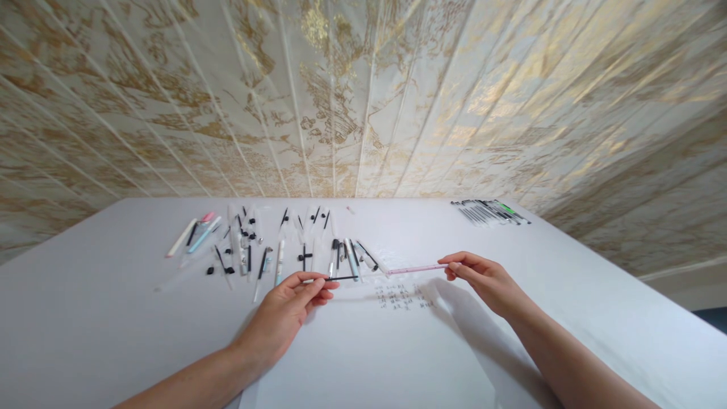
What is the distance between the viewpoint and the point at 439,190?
60.9cm

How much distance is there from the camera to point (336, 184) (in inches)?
19.83

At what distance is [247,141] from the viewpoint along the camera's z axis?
1.212 ft

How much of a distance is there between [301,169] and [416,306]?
45.1 cm

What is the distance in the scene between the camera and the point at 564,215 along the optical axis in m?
0.900

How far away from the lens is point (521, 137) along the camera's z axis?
0.456 metres

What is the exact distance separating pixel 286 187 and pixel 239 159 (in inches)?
5.34

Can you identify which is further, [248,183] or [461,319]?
[248,183]

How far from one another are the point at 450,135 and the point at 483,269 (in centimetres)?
37.6

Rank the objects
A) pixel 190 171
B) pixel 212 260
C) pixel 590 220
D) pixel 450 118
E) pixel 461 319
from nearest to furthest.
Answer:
pixel 461 319, pixel 212 260, pixel 450 118, pixel 190 171, pixel 590 220

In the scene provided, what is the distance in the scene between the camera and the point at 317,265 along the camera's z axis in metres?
0.346

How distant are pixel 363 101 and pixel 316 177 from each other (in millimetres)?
247

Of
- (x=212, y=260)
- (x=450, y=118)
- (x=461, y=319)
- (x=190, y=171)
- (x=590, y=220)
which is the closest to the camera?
(x=461, y=319)

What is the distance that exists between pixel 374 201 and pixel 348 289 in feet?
1.120

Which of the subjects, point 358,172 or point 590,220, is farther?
point 590,220

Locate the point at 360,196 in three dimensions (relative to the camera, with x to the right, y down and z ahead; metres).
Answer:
(-0.009, -0.045, 0.571)

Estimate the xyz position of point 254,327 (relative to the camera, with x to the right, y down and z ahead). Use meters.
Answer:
(-0.125, 0.185, 0.206)

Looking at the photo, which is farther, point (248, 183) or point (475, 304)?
point (248, 183)

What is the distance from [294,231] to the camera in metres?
0.415

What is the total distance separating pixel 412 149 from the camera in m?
0.431

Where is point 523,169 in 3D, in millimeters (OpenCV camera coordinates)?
(532, -167, 592)

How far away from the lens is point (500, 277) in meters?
0.261

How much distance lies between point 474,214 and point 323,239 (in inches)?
18.95
